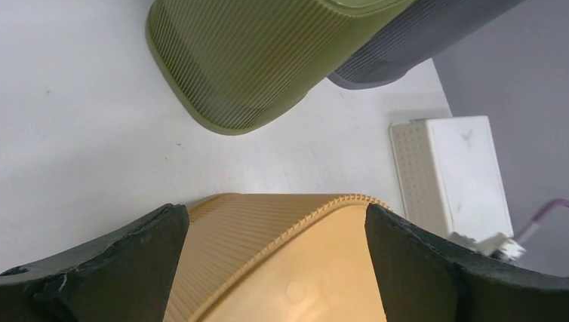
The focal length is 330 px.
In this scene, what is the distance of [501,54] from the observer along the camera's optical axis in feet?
2.31

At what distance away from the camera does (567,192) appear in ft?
2.22

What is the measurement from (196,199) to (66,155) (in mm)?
174

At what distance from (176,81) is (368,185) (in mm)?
382

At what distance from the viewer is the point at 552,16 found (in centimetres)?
61.9

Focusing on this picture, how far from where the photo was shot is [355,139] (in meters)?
0.63

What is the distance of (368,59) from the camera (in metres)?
0.56

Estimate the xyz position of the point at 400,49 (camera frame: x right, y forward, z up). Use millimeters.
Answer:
(184, 532, 176)

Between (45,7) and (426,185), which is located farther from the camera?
(426,185)

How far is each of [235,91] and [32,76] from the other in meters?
0.26

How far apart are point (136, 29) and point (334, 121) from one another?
14.04 inches

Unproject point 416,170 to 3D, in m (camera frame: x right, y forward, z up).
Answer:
(0.250, 0.626, -0.020)

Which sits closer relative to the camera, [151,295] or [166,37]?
[151,295]

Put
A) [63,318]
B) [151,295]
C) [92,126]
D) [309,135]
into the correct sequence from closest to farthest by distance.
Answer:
[63,318] → [151,295] → [92,126] → [309,135]

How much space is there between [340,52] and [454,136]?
0.41 metres

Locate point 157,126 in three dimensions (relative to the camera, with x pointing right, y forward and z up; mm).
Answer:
(-182, 469, 48)

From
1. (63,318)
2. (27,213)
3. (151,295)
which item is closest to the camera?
(63,318)

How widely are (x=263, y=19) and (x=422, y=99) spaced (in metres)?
0.55

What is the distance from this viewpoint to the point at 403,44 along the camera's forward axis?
51.9 centimetres

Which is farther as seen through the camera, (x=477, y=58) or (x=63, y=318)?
(x=477, y=58)

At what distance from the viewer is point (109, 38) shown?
1.524 ft

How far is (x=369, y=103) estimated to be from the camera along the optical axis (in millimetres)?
657

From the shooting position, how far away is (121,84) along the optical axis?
1.502 ft
